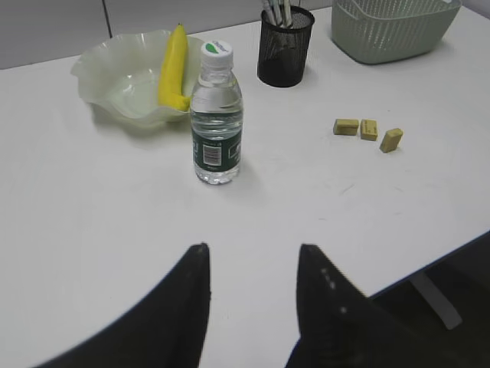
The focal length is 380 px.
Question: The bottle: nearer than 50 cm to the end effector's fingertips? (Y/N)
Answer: Y

